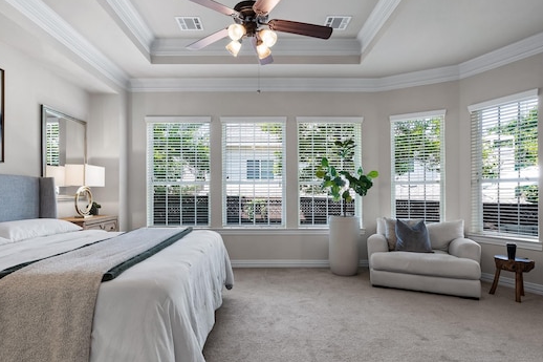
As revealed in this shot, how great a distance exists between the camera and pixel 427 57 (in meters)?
4.26

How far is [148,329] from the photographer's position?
1375 mm

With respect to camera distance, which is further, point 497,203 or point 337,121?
point 337,121

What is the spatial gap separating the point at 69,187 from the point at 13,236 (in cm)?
171

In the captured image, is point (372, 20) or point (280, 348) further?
point (372, 20)

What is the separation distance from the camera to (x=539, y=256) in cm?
363

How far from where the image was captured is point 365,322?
2781 millimetres

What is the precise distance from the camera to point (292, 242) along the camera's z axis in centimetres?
491

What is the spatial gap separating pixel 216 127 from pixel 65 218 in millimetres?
2416

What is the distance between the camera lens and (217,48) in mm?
4409

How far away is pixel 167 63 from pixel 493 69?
4.38 meters

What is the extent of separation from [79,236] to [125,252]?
3.95ft

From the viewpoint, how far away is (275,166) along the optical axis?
5.03 meters

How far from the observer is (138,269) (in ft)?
5.61

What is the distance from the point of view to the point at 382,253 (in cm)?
382

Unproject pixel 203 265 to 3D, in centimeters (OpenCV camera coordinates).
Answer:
(-49, 62, 226)

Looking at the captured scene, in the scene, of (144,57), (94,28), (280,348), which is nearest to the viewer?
(280,348)

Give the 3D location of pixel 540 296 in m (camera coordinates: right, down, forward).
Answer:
(3.08, 1.32, 3.51)

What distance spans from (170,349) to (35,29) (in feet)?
10.8

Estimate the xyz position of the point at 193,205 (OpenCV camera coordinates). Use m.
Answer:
(-1.25, 0.39, 5.01)

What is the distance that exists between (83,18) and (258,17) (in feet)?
6.68

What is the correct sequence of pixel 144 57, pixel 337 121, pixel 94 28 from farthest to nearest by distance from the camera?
pixel 337 121, pixel 144 57, pixel 94 28
